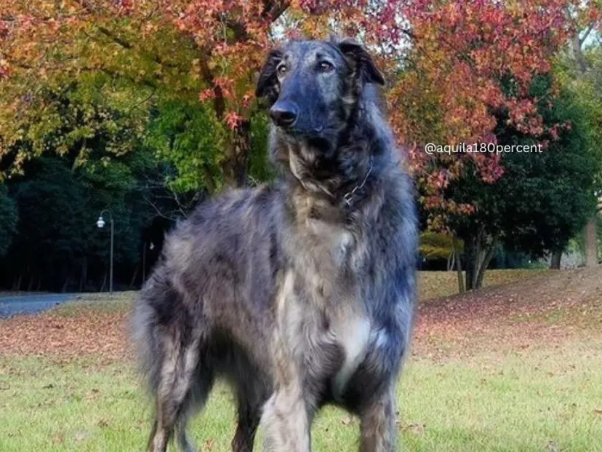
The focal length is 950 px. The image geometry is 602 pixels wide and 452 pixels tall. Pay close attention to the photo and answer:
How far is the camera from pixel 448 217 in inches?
1113

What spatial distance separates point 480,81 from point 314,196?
14.2 m

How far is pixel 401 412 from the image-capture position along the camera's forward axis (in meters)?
7.73

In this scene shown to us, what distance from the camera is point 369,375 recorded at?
4.25 metres

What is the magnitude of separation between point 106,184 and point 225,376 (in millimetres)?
47131

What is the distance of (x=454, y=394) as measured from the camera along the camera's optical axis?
28.5ft

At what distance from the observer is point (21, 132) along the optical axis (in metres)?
20.5

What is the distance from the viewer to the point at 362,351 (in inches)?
163

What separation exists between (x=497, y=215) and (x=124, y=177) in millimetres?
25268

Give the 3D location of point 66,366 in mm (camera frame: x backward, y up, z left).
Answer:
(-12445, -1837, 3069)

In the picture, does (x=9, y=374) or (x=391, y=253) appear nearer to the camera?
(x=391, y=253)

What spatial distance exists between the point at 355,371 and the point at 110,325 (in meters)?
16.4

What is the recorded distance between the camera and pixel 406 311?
4.34 metres

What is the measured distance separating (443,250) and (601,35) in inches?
411

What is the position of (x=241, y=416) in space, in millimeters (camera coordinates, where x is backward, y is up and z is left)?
(-5662, -1138, 358)

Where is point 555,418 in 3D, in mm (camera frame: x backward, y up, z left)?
(-7179, -1460, -1939)

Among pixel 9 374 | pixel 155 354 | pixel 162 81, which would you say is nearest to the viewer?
pixel 155 354

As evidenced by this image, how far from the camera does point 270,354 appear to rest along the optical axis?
437 centimetres

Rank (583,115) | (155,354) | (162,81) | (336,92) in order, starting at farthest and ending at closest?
(583,115)
(162,81)
(155,354)
(336,92)

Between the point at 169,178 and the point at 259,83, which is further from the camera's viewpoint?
the point at 169,178

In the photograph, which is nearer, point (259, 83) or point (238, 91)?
point (259, 83)

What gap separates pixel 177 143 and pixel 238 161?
3.12m

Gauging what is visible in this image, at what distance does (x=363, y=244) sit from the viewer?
166 inches
